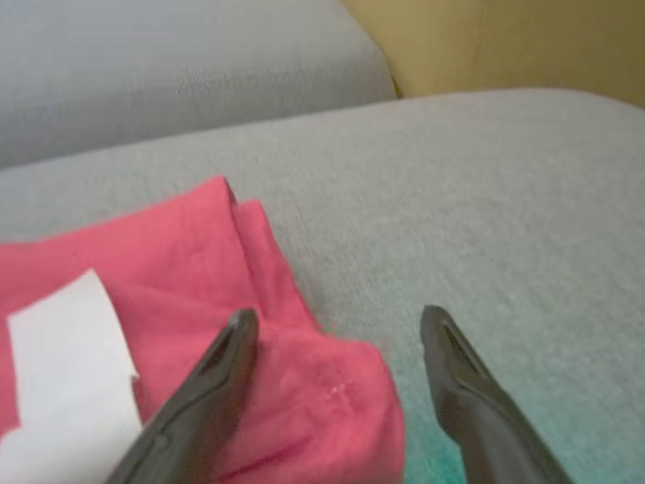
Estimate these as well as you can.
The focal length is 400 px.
**Question:** How far away does pixel (368, 147) sit from the point where this was shot?
[A] 14.3 inches
[B] 5.6 inches
[C] 3.5 inches
[D] 9.0 inches
**Answer:** [D] 9.0 inches

**Question:** Depth estimate for pixel (219, 440), please.
[A] 5.2 inches
[B] 1.8 inches
[C] 3.1 inches
**Answer:** [C] 3.1 inches

**Question:** Of the two, pixel (407, 319) and pixel (25, 109), which is closest to the camera?
[A] pixel (25, 109)
[B] pixel (407, 319)
**Answer:** [B] pixel (407, 319)

**Question:** State how much farther from the camera pixel (410, 194) is than pixel (150, 303).
[A] 3.0 inches
[B] 5.0 inches
[C] 8.6 inches
[D] 14.6 inches
**Answer:** [A] 3.0 inches

**Question:** Estimate depth: pixel (549, 205).
[A] 7.1 inches
[B] 4.0 inches
**Answer:** [A] 7.1 inches

**Question:** Say how far pixel (25, 109) is from pixel (407, 319).
[A] 26.7 inches
[B] 16.1 inches
[C] 9.7 inches
[D] 5.8 inches
**Answer:** [B] 16.1 inches

